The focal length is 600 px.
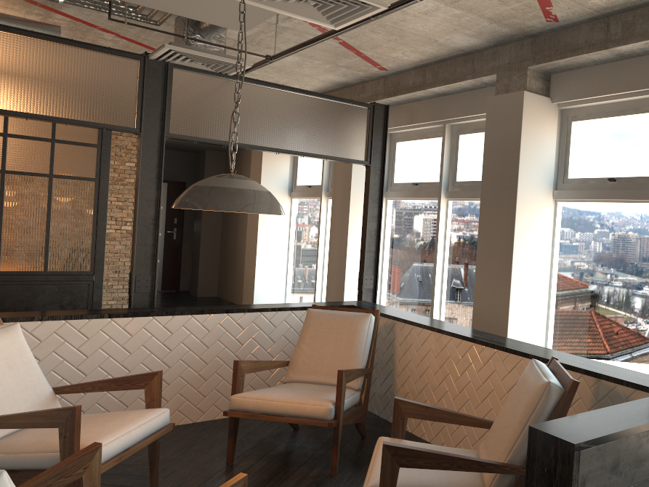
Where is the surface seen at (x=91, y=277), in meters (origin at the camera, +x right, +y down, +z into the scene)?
(-1.95, 0.30, 6.41)

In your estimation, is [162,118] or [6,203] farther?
[6,203]

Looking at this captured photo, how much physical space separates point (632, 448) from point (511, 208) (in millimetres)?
2770

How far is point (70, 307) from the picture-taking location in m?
6.38

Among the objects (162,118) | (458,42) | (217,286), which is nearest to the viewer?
(458,42)

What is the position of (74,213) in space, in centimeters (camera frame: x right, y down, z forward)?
(-206, -26, 634)

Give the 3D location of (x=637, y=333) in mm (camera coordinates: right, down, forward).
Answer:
(2216, 670, 4004)

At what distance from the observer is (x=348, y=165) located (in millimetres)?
7182

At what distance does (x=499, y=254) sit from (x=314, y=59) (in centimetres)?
284

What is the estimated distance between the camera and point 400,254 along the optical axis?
7.05 meters

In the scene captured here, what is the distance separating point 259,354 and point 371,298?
5.20 feet

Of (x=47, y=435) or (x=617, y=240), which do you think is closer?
(x=47, y=435)

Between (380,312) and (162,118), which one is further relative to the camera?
(162,118)

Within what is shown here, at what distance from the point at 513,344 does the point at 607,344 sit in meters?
1.08

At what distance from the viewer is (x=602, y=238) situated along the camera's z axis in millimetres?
4333

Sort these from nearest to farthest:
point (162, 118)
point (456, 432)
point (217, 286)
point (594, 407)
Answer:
point (594, 407) < point (456, 432) < point (162, 118) < point (217, 286)

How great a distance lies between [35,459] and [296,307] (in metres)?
2.23

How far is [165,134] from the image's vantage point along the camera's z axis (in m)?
5.50

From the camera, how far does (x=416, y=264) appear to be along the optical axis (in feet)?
22.1

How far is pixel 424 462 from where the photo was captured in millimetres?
2548

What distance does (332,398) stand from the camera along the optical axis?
3965 millimetres

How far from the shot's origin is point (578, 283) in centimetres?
455

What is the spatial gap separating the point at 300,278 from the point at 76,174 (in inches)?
149
